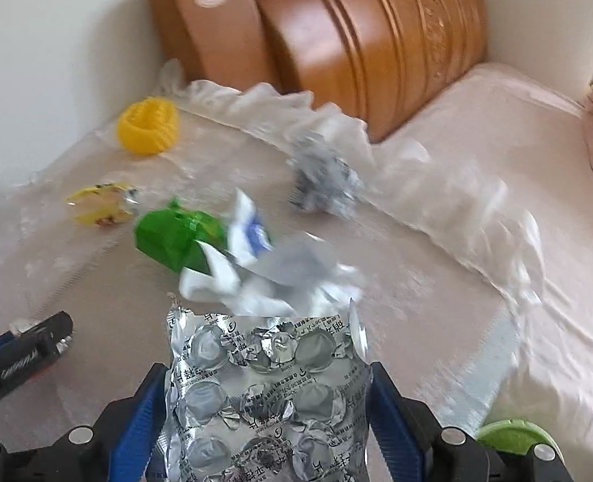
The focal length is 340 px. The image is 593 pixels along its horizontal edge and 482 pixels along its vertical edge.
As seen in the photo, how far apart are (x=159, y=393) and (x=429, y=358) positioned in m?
0.172

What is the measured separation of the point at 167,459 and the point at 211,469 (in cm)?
1.5

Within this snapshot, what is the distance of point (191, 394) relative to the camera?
0.100 m

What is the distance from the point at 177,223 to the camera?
0.228m

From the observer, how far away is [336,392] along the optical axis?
0.111m

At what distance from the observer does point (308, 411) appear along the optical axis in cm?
10.6

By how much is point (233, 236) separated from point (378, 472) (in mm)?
169

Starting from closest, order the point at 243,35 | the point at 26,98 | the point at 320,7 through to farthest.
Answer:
the point at 26,98
the point at 243,35
the point at 320,7

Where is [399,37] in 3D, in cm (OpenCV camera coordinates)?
(25.8, -50.4, 69.7)

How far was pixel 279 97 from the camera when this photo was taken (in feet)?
1.280

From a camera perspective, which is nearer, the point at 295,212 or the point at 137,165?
the point at 295,212

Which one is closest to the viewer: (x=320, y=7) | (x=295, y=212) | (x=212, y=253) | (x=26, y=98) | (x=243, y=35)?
(x=212, y=253)

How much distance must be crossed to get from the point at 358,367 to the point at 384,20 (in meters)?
0.792

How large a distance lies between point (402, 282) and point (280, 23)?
47.7 cm

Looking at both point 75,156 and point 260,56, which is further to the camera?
point 260,56

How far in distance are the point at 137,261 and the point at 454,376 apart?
0.264 meters

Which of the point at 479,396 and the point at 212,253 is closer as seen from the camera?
the point at 212,253

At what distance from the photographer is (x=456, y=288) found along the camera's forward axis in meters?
0.230

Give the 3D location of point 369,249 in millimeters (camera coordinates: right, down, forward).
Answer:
(56, 6, 257)

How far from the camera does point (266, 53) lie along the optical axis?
510 mm

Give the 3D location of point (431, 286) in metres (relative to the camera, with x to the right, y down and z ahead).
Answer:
(0.099, 0.031, 0.233)

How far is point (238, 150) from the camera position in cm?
34.8

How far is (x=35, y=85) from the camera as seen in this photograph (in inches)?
13.85
